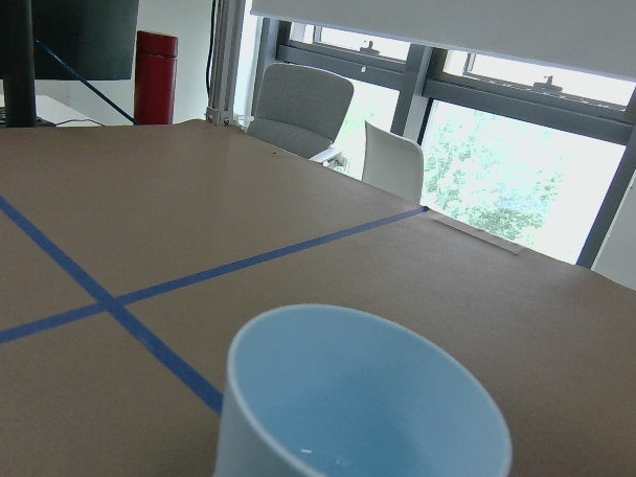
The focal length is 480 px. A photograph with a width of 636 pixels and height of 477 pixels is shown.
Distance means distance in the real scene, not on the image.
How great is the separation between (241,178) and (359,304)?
28.3 cm

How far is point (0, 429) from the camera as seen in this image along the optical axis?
19.9cm

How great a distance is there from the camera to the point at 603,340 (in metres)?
0.375

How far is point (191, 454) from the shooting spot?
0.206 metres

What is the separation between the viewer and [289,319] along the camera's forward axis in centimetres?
18.1

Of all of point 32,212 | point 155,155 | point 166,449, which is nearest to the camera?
point 166,449

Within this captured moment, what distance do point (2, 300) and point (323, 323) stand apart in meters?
0.205

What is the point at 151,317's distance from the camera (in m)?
0.290

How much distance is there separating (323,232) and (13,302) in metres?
0.269

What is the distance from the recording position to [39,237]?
1.152 feet

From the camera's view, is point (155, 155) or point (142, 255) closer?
point (142, 255)

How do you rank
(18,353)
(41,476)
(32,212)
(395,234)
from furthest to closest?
(395,234), (32,212), (18,353), (41,476)

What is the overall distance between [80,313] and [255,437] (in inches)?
7.57

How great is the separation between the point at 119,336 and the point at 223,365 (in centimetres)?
6.1

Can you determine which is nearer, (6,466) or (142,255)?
(6,466)

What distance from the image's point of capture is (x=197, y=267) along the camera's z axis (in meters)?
0.358

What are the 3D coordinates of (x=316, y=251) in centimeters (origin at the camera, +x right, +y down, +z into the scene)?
(-0.1, 1.2, 42.5)

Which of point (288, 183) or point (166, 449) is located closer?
point (166, 449)

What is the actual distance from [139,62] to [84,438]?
2.302 ft

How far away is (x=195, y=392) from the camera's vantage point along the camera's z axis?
240 millimetres

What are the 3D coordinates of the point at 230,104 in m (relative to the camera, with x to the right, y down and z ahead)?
(-0.145, -0.222, 0.796)

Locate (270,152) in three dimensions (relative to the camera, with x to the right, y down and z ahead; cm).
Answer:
(-7.2, -13.0, 72.5)

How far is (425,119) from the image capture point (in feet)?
6.767
